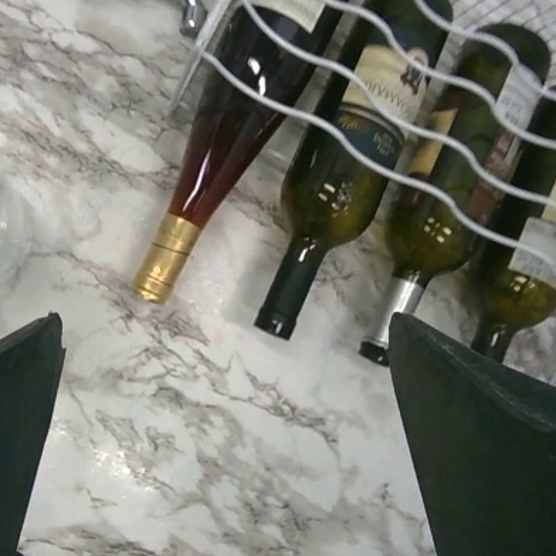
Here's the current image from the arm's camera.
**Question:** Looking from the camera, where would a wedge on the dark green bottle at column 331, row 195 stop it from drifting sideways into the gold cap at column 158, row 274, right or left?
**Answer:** Left

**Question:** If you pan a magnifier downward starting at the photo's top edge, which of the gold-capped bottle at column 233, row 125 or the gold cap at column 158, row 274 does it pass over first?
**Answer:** The gold-capped bottle

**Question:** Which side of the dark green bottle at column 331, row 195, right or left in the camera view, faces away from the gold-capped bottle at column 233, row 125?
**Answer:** Right

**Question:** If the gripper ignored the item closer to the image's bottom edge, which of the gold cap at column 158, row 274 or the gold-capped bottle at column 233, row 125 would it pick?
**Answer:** The gold-capped bottle

